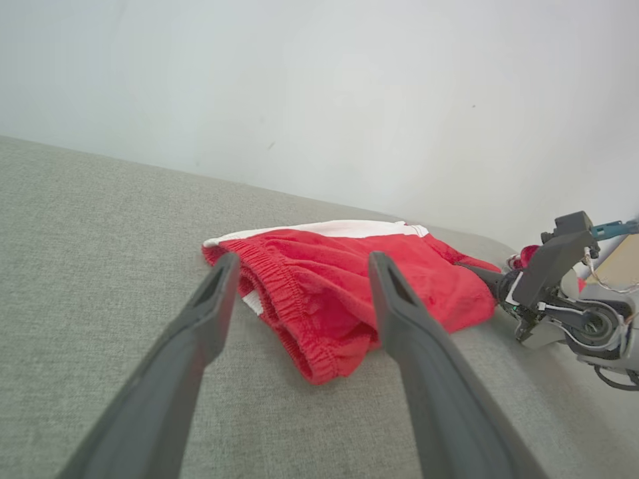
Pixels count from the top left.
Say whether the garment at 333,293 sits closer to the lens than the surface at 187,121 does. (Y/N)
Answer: Y.
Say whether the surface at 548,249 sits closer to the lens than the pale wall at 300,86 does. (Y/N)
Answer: Y.
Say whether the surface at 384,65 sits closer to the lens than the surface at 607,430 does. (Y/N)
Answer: N.
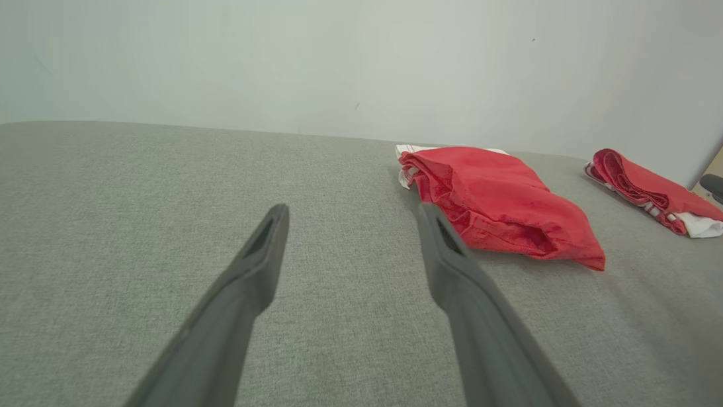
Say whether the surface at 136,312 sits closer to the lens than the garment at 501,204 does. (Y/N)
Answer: Y.
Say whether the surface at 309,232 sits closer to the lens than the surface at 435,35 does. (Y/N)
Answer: Y.
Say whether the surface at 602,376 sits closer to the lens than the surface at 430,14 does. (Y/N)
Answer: Y.
